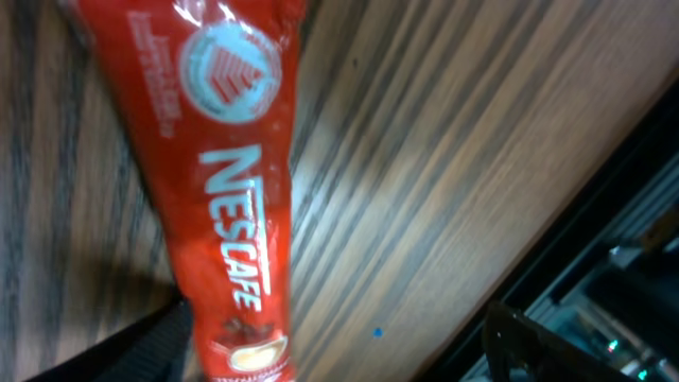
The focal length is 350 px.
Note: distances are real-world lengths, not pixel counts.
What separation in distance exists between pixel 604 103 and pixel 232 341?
0.508ft

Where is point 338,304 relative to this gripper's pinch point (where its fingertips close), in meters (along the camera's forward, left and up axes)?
(0.035, -0.001, -0.008)

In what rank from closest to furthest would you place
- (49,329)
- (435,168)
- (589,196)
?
(49,329) → (435,168) → (589,196)

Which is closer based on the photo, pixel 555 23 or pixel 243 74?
pixel 243 74

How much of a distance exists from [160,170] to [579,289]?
222 mm

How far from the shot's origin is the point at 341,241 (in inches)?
4.28

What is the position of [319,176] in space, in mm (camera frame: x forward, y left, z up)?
(90, 4, 3)

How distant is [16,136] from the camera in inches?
2.24

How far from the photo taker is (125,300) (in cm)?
8.6

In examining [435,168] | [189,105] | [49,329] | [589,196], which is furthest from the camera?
[589,196]

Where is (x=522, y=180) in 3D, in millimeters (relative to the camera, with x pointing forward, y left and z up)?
(135, -74, 3)

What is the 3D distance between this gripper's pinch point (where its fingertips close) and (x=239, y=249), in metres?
0.033

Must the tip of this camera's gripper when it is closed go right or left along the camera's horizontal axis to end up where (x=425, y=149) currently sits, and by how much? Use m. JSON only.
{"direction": "right", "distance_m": 0.027}

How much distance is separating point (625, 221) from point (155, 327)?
203 millimetres

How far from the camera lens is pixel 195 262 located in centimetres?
8.2

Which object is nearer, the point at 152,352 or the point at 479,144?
the point at 152,352

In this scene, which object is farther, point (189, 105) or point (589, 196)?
point (589, 196)

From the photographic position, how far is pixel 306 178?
0.088m

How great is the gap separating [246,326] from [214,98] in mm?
67

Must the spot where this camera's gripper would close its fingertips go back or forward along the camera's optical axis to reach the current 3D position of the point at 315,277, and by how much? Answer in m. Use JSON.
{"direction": "forward", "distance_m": 0.019}

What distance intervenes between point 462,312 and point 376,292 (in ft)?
0.268

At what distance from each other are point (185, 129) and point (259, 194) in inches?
0.84

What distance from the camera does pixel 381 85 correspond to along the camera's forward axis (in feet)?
0.268

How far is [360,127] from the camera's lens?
0.283 feet

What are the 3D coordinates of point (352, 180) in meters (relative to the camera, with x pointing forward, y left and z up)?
(0.096, -0.005, 0.002)

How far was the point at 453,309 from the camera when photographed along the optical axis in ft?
0.599

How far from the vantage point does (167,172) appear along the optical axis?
67mm
